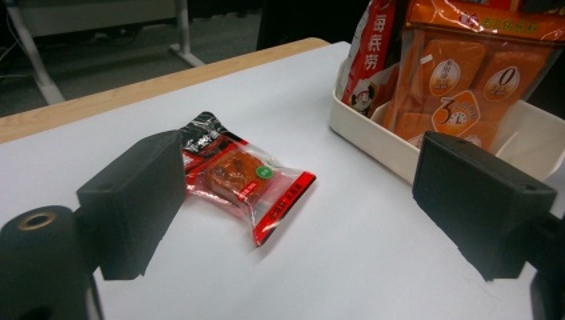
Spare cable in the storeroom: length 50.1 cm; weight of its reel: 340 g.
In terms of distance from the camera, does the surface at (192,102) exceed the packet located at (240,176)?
Yes

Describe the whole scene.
Two dark gripper fingers reach over a white tabletop towards a small sealed snack packet lying by itself. To the right, a pale open bin holds more colourful snack packaging. The table has a light wood edge, with a dark floor and pale metal furniture legs behind it.

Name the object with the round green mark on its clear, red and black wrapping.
A packaged snack

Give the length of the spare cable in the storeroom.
The spare cable in the storeroom is 50.1 cm long.

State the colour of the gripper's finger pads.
Dark grey or black

